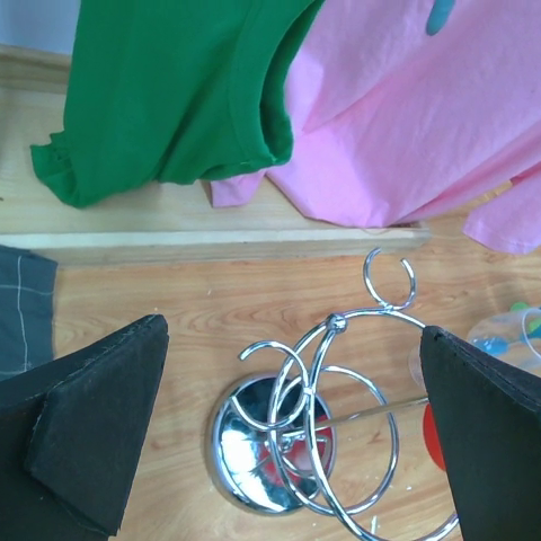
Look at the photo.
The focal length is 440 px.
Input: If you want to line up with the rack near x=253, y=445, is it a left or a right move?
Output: left
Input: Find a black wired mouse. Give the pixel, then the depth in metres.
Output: No black wired mouse visible
